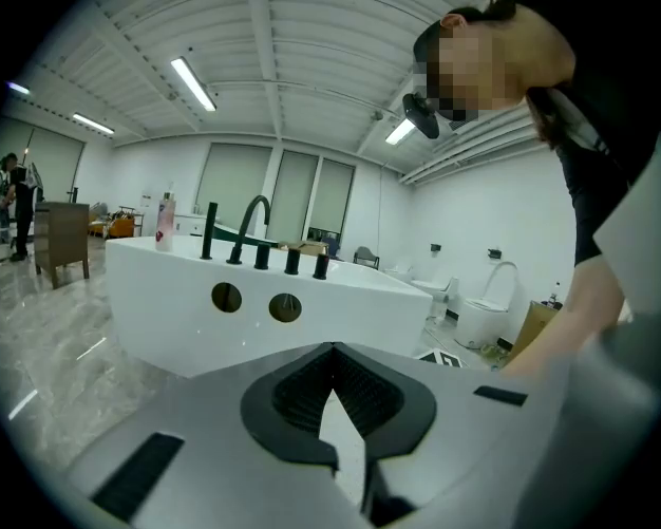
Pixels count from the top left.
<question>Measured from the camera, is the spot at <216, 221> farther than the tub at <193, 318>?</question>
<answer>Yes</answer>
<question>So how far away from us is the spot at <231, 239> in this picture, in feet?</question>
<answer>About 8.1 feet</answer>
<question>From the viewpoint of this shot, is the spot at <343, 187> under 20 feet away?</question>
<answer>Yes</answer>
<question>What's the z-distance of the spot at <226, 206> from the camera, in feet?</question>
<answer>About 9.8 feet</answer>
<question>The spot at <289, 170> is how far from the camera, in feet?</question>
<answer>About 10.4 feet</answer>
